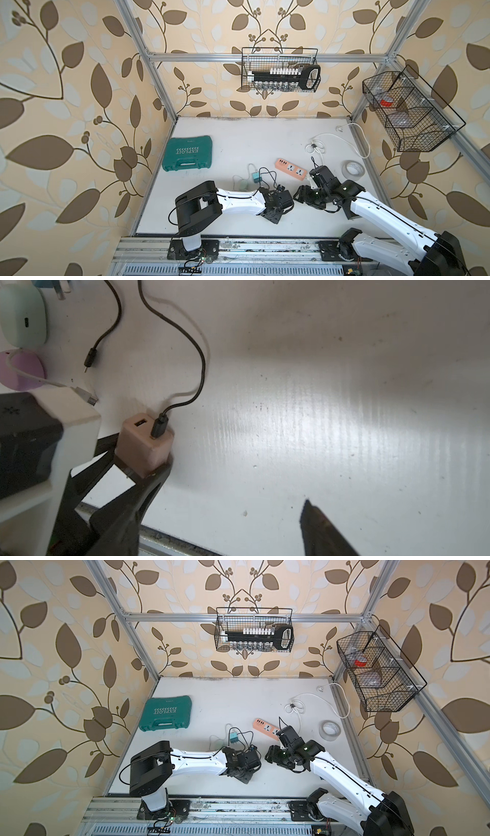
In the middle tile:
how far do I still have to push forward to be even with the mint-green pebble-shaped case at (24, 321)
Looks like 6.9 inches.
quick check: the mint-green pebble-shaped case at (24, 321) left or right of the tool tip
Left, that's it.
